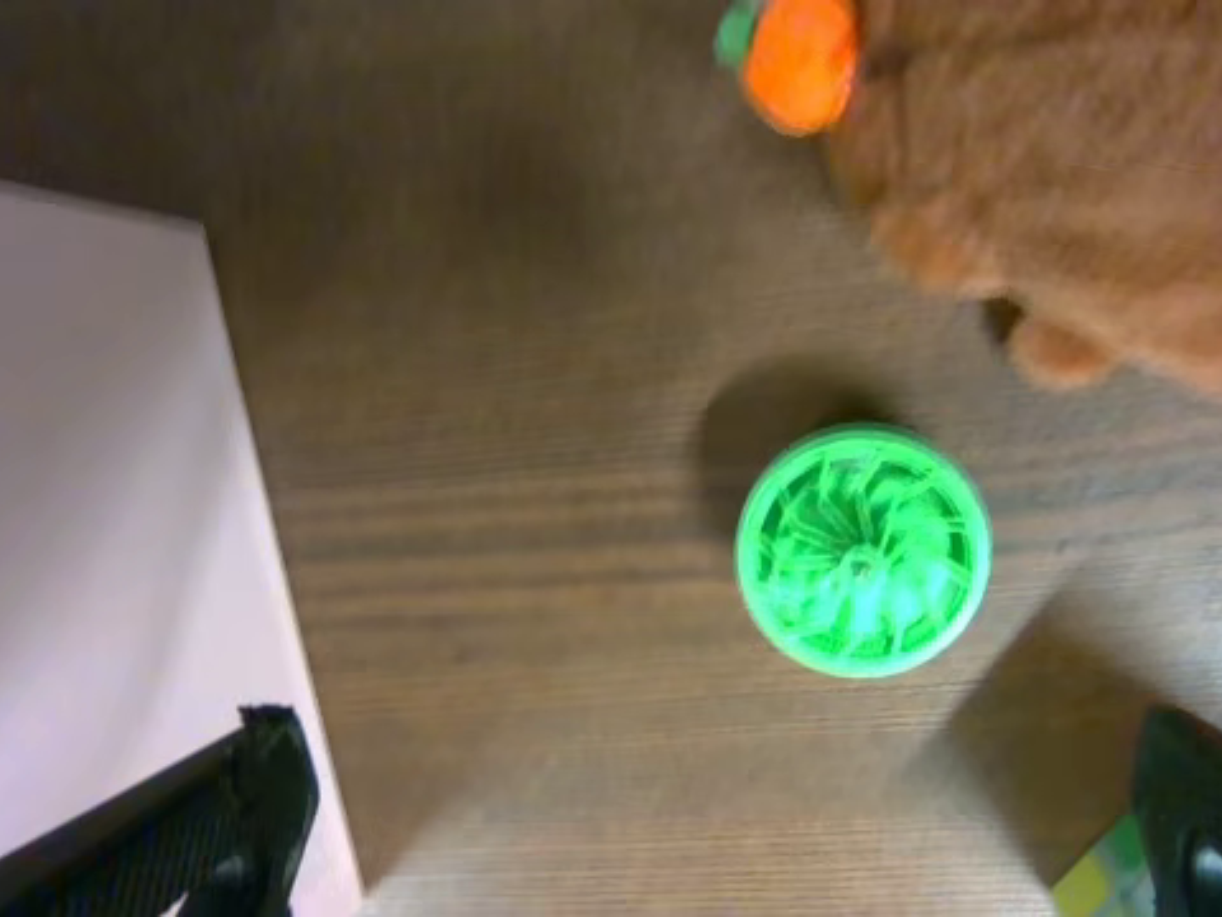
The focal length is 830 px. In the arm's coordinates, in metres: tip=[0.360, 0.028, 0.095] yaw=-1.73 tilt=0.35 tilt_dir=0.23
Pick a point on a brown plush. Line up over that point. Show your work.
Brown plush: pixel (1213, 174)
Where the gripper would land: (754, 581)
Error right in the picture ≈ 0.062 m
Error up in the picture ≈ 0.070 m
Picture right, in the arm's axes = (cos(yaw), sin(yaw)) = (cos(-1.73), sin(-1.73)) = (-0.159, -0.987)
Picture up, in the arm's axes = (-sin(yaw), cos(yaw)) = (0.987, -0.159)
Move = error right · picture right + error up · picture up = 0.062 · (-0.159, -0.987) + 0.070 · (0.987, -0.159) = (0.059, -0.072) m
Target = tip + move = (0.360, 0.028) + (0.059, -0.072) = (0.419, -0.044) m
Length of the move = √(0.059² + (-0.072)²) = 0.093 m
Lined up before the move (within 0.02 m)? 0.093 ≥ 0.02, so no
